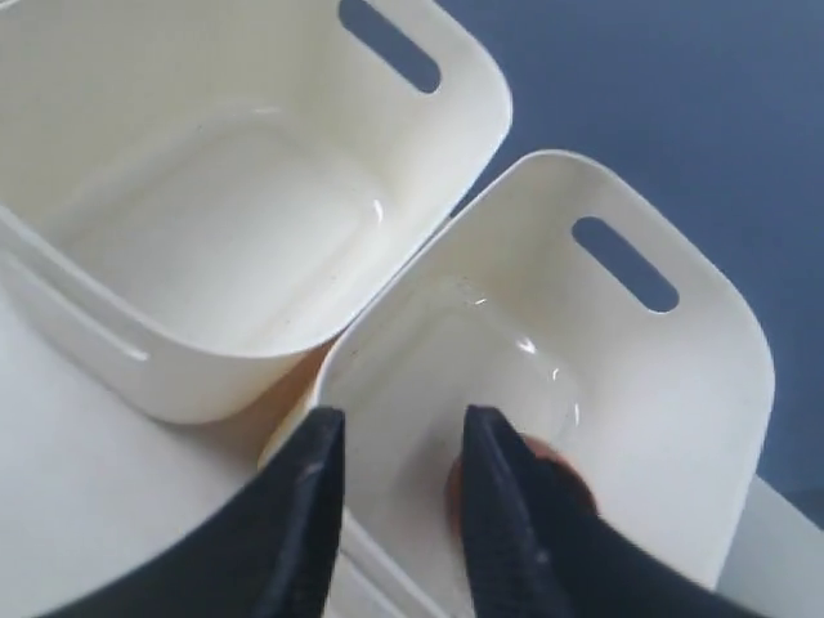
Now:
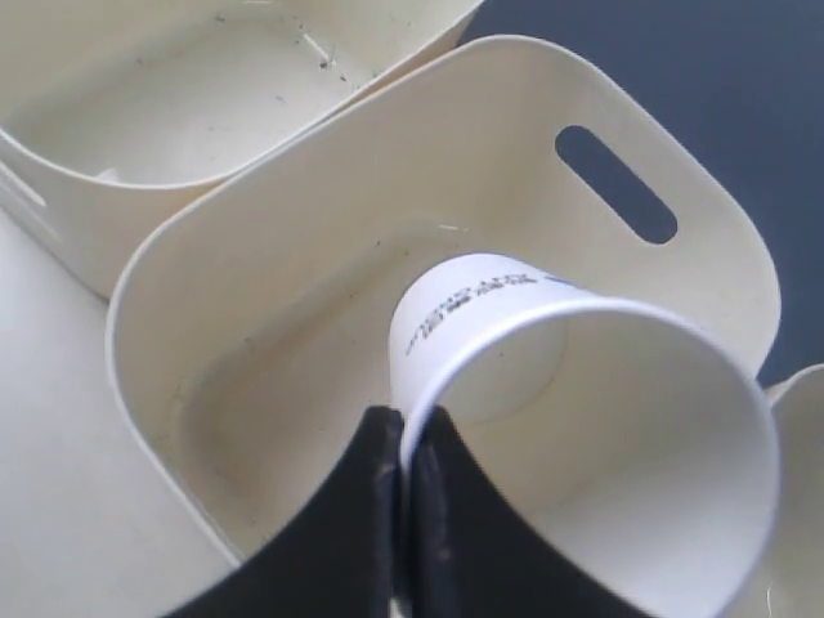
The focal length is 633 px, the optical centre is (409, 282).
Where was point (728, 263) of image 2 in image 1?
[481, 91]
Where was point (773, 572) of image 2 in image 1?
[557, 365]
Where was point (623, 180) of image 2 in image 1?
[406, 46]
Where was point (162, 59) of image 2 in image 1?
out of view
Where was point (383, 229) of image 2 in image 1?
[204, 108]
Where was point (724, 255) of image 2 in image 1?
[478, 86]
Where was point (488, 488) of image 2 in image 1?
on the gripper
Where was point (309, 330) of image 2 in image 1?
[140, 195]
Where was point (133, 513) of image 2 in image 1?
out of view
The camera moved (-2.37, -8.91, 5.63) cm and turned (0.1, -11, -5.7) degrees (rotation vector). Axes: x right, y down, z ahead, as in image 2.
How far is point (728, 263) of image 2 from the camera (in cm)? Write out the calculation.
Match in image 1: (481, 91)
Lens distortion: small
Corrected for the turn = (481, 91) rotated by (-0.1, 11, 5.7) degrees = (628, 98)
Disparity in y = 98 - 263 = -165 px
Pixels from centre = 98 - 282 = -184 px
Depth = (focal length * move down - pixels from centre * move ahead) / disparity = (633 * (-8.91) - (-184) * 5.63) / (-165) = (-5640.03 - (-1035.92)) / (-165) = -4604.11 / (-165) = 27.9 cm
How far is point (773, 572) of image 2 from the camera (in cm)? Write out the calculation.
Match in image 1: (557, 365)
Lens distortion: small
Corrected for the turn = (557, 365) rotated by (-0.1, 11, 5.7) degrees = (683, 393)
Disparity in y = 393 - 572 = -179 px
Pixels from centre = 393 - 282 = 111 px
Depth = (focal length * move down - pixels from centre * move ahead) / disparity = (633 * (-8.91) - 111 * 5.63) / (-179) = (-5640.03 - 624.93) / (-179) = -6264.96 / (-179) = 35.0 cm
